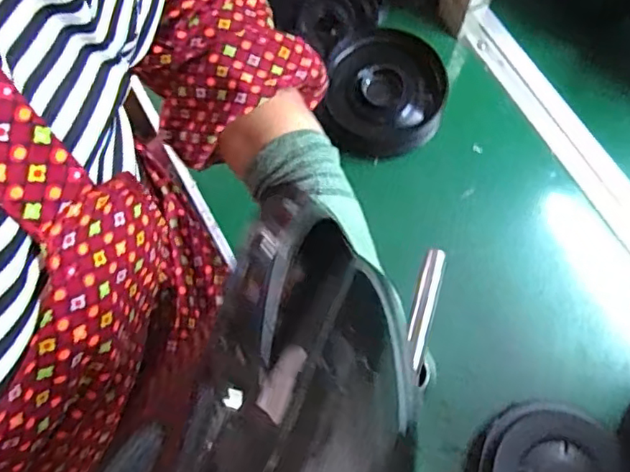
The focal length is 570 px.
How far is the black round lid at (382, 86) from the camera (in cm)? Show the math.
Edge pixels: (382, 27), (382, 160)
Real size ≈ 13.2 cm
Size in pixels = 160 - 27 = 133 px
Distance from the camera = focal length * real size / size in pixels = 570 * 13.2 / 133 = 56.6 cm
